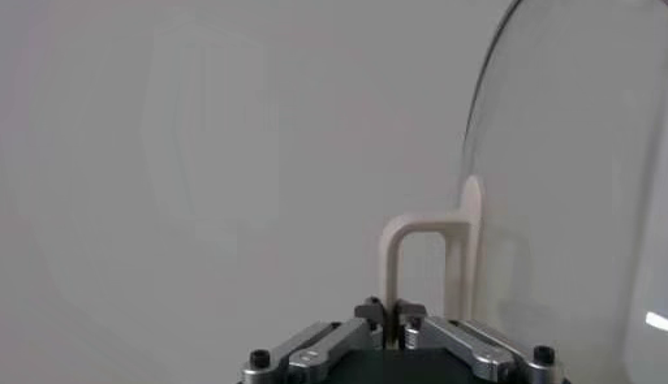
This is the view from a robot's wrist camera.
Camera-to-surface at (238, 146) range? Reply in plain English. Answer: About 0.556 meters.
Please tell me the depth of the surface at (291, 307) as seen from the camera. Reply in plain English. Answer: The depth is 0.582 meters.
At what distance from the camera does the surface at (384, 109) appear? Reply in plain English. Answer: The camera is 0.539 meters from the surface at (384, 109).
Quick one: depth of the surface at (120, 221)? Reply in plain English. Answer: Close to 0.597 meters.
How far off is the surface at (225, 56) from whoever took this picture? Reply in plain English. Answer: The surface at (225, 56) sits about 0.545 meters away.
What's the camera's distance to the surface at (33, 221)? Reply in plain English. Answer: Close to 0.612 meters.
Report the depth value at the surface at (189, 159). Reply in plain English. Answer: Depth: 0.568 meters.
